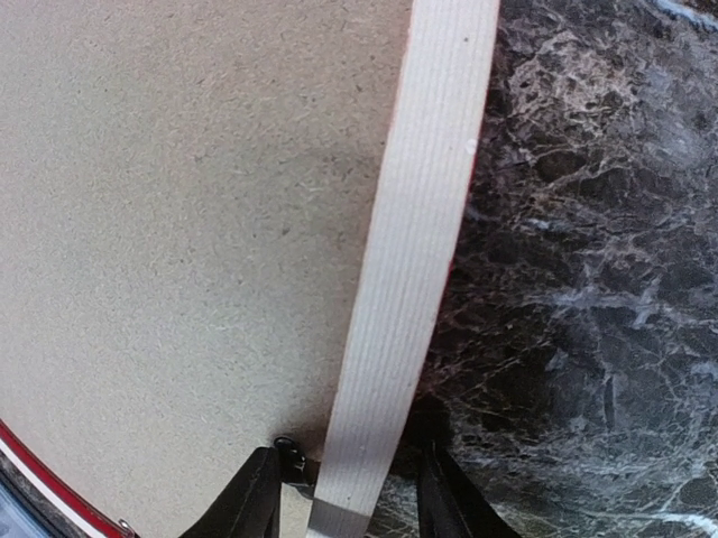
Q1. Compare the depth of point (82, 124) and point (373, 504). Which is farther?
A1. Point (82, 124).

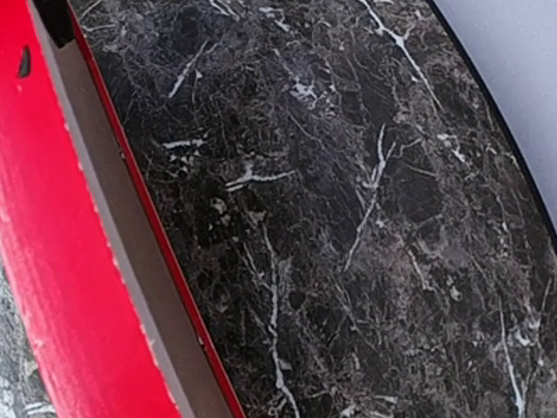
Q2. Compare the depth of point (294, 140) and point (238, 351). Which is farther?
A2. Point (294, 140).

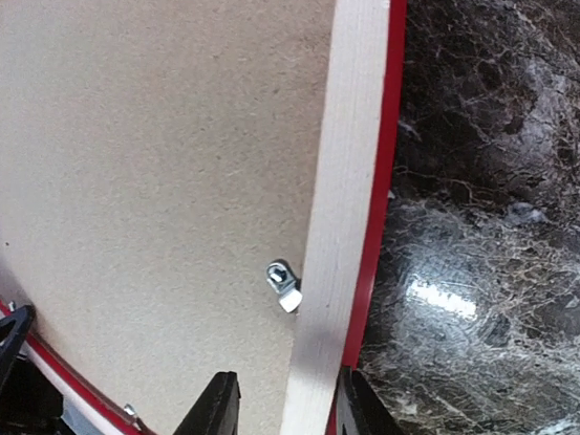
Q3. Compare the depth of point (236, 259) and point (99, 334). Which is farther?
A3. Point (99, 334).

